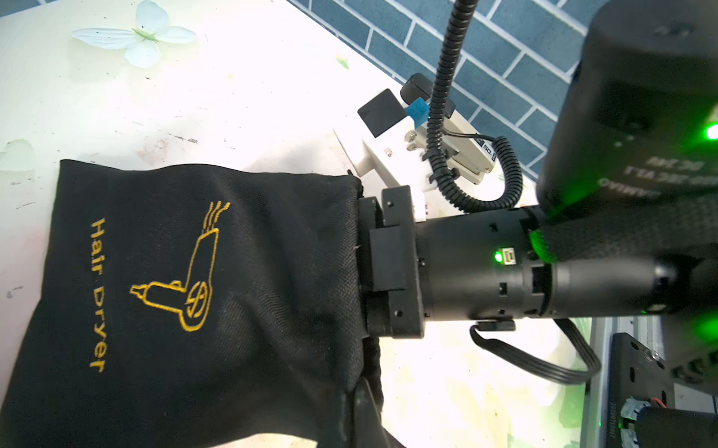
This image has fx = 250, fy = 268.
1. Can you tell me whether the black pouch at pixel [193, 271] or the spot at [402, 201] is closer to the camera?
spot at [402, 201]
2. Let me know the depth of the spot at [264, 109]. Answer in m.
0.298
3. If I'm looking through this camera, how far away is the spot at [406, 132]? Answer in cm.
15.9
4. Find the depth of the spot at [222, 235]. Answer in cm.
14.8
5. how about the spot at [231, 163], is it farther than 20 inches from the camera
no
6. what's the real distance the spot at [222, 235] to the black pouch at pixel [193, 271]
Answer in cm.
2.9
